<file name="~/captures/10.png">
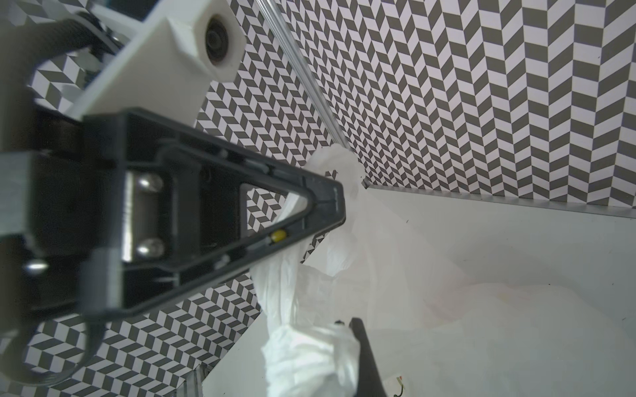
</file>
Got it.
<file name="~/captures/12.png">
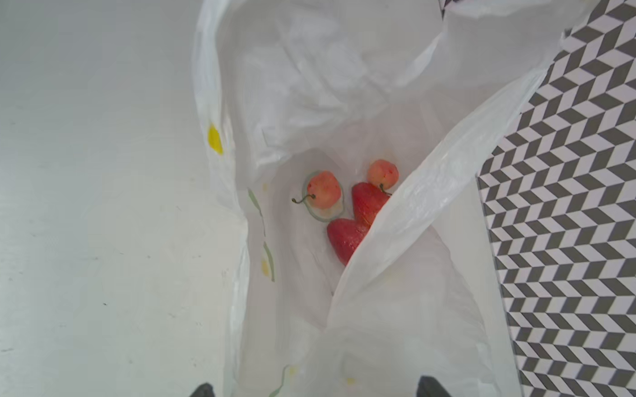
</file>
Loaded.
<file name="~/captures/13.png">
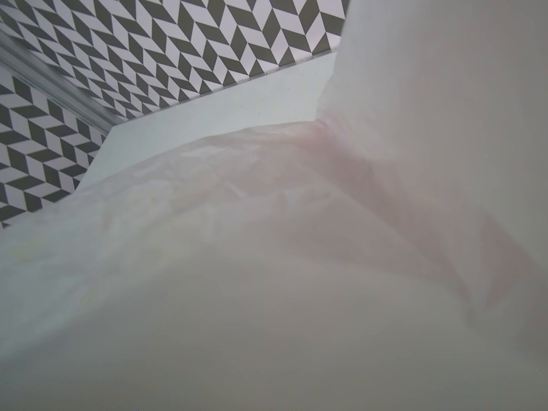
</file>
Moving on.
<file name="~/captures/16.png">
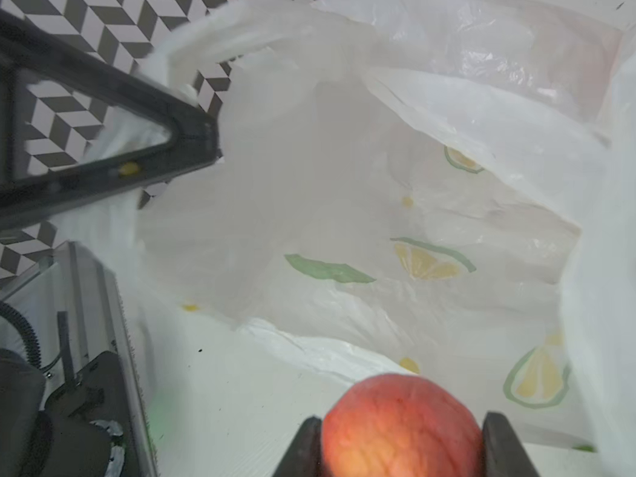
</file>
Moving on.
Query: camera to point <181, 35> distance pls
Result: 139 mm.
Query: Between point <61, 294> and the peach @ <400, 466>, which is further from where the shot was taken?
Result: Point <61, 294>.
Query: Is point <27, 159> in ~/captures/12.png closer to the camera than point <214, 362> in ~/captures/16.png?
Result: Yes.
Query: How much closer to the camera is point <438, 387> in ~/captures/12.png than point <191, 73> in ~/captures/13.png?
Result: 266 mm.
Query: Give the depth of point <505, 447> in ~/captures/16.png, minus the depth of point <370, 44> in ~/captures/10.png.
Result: -362 mm.
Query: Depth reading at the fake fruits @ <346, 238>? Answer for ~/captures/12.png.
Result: 365 mm.
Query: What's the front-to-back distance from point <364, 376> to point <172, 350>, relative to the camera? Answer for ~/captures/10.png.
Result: 477 mm.
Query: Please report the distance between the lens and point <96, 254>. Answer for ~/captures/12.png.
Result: 252 mm.
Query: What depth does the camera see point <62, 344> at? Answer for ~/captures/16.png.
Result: 455 mm.
